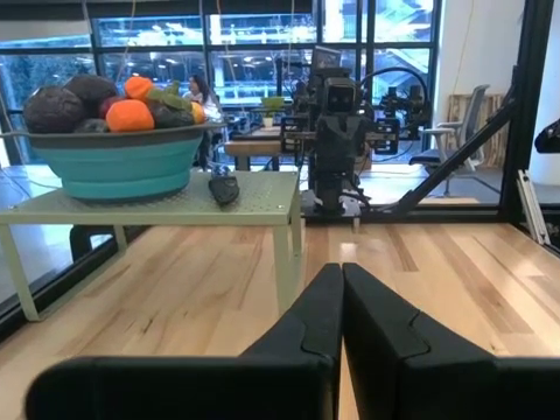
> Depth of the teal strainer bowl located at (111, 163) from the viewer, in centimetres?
Approximately 40.0 centimetres.
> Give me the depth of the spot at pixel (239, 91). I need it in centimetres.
Estimated at 428.0 centimetres.
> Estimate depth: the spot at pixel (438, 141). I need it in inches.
It's about 119.9 inches away.
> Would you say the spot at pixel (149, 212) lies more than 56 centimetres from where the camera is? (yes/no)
no
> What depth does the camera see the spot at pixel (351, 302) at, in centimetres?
It's 8.4 centimetres away.
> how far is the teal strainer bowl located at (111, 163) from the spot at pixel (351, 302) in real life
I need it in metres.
Close to 0.373 metres.
